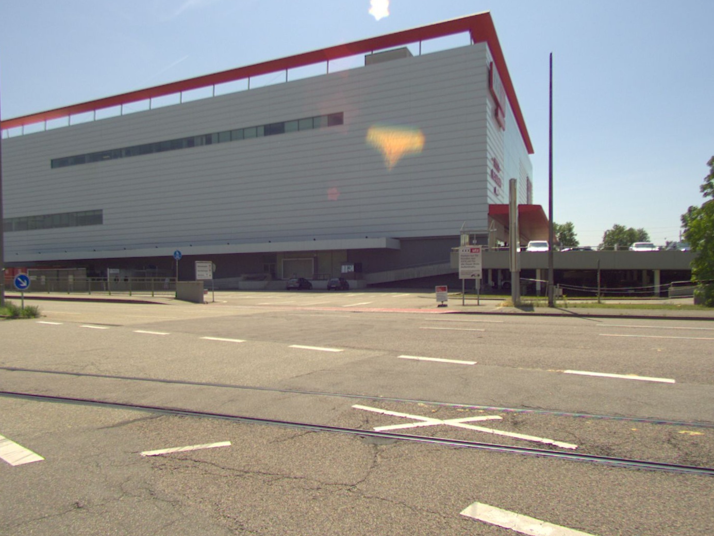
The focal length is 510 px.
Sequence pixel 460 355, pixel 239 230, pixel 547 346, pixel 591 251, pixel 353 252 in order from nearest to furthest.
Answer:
pixel 460 355
pixel 547 346
pixel 591 251
pixel 353 252
pixel 239 230

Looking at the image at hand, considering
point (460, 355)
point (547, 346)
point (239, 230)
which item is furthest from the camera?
point (239, 230)

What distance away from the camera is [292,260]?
69190 millimetres

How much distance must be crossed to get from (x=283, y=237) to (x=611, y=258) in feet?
139

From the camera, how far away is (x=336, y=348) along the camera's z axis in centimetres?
1032

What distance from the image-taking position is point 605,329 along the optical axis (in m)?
13.6

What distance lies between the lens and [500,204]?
194 feet

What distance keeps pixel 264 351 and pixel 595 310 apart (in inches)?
592

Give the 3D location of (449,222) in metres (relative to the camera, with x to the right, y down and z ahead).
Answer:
(10.71, -5.14, 61.26)

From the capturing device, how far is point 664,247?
122ft

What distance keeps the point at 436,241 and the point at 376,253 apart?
782 cm

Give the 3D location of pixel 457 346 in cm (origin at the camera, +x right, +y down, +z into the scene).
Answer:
(198, 153, 1041)

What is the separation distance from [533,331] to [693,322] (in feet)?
21.7

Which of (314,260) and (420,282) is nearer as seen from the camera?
(420,282)

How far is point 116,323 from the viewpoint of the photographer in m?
16.6

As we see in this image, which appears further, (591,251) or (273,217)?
(273,217)

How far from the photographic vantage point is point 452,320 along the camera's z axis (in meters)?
17.0

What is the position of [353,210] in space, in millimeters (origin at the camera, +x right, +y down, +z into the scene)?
(-442, -7095, 65802)

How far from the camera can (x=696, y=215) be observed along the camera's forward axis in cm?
2383

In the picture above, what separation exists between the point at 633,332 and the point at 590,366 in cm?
559

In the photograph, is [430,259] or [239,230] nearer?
[430,259]

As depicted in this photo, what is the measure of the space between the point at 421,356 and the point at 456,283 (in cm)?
5333

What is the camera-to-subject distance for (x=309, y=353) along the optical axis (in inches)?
386
